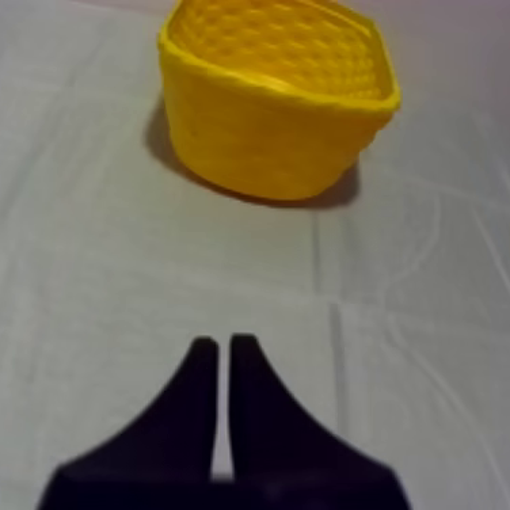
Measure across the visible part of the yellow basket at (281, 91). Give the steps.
Real size ~ 16.7 cm
Opposite edges: (164, 99), (399, 99)
Size in the image = 399 - 164 = 235 px
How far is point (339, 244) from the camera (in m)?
0.399
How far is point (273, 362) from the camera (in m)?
0.315
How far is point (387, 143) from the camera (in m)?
0.520
